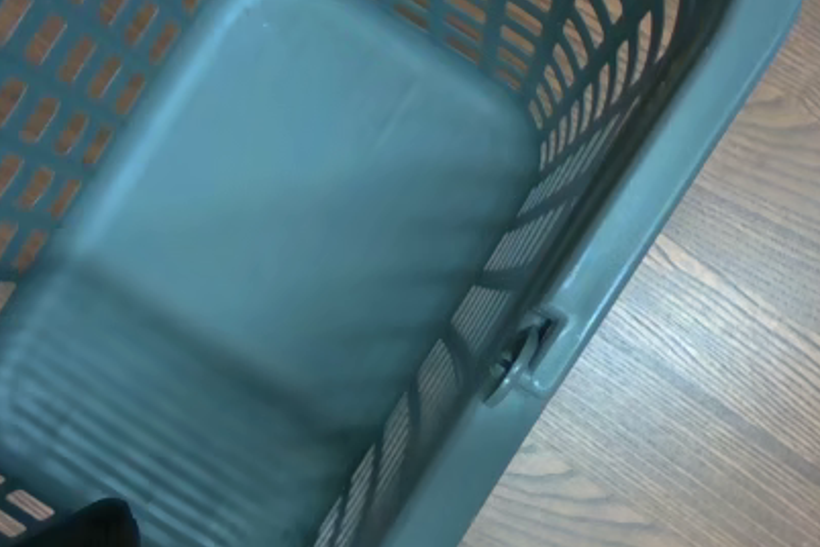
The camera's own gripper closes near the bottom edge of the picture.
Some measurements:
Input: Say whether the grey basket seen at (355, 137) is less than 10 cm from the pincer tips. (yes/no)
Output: No.
